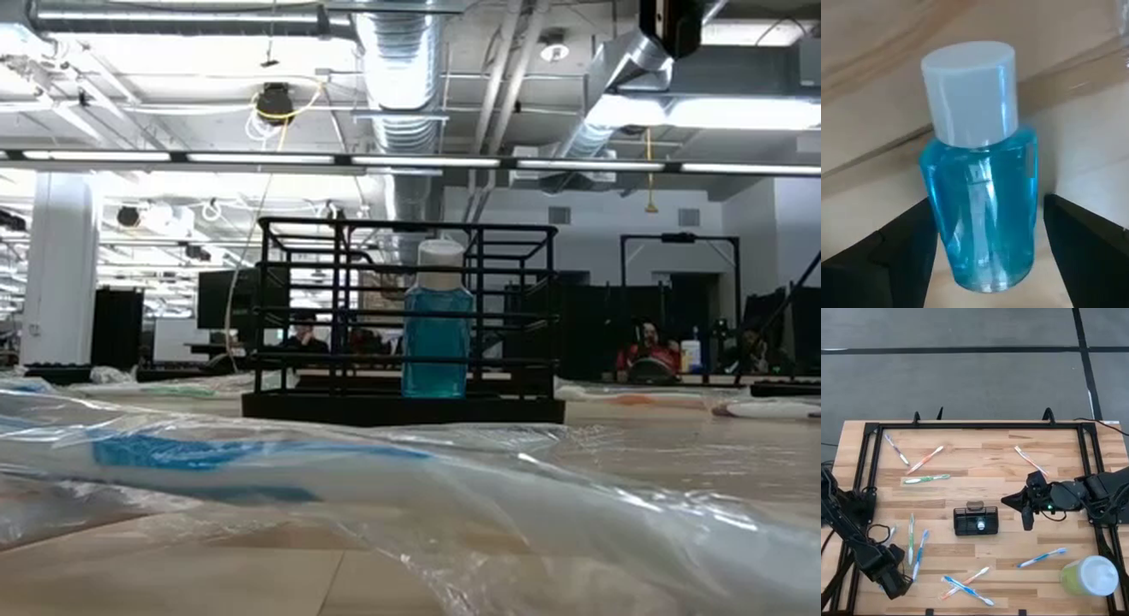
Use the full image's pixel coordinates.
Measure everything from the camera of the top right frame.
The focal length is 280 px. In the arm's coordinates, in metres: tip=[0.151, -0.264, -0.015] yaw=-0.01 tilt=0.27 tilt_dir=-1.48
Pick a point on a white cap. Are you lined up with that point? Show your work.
White cap: pixel (973, 99)
Going straight down, the gripper lands at: (995, 205)
Error right in the picture ≈ -0.010 m
Error up in the picture ≈ 0.052 m
Picture right, in the arm's axes = (cos(yaw), sin(yaw)) = (cos(-0.01), sin(-0.01)) = (1.000, -0.010)
Picture up, in the arm's axes = (-sin(yaw), cos(yaw)) = (0.010, 1.000)
Move = error right · picture right + error up · picture up = -0.010 · (1.000, -0.010) + 0.052 · (0.010, 1.000) = (-0.009, 0.052) m
Target = tip + move = (0.151, -0.264) + (-0.009, 0.052) = (0.142, -0.212) m
Distance to move = √((-0.009)² + 0.052²) = 0.053 m
Lined up (within 0.02 m)? 0.053 ≥ 0.02, so no
